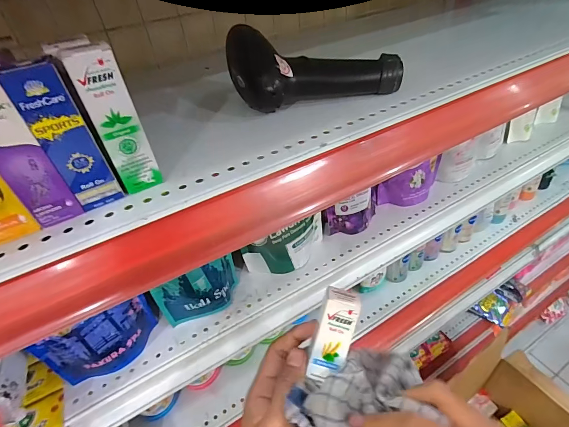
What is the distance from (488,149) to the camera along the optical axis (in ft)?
1.672

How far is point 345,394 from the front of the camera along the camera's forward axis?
220 millimetres

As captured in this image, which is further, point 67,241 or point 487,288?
point 487,288

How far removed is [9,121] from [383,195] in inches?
15.48

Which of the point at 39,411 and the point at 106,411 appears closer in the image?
the point at 106,411

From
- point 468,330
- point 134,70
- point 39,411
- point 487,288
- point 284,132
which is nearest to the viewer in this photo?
point 284,132

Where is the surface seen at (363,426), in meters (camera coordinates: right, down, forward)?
(0.054, 0.146, 0.225)

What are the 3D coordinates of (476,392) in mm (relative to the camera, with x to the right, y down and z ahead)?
(506, 469, 850)

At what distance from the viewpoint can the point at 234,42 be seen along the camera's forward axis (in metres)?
0.321

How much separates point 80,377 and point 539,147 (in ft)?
2.278

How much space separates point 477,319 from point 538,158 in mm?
516

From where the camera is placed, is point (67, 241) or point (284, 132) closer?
point (67, 241)

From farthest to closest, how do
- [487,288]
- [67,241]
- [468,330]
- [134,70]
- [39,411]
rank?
[468,330], [487,288], [134,70], [39,411], [67,241]

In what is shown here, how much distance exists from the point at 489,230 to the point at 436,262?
134 millimetres

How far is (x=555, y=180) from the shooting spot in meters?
0.678

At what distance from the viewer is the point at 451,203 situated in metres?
0.450

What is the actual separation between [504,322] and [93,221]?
3.181 ft

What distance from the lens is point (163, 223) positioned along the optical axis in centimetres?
22.1

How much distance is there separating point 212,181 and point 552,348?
5.763 ft

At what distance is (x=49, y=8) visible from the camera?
0.421m

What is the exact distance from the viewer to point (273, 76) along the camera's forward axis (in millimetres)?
287

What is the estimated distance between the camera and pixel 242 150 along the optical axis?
273mm

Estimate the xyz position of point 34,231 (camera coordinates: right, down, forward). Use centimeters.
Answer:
(-15.8, 1.1, 22.0)
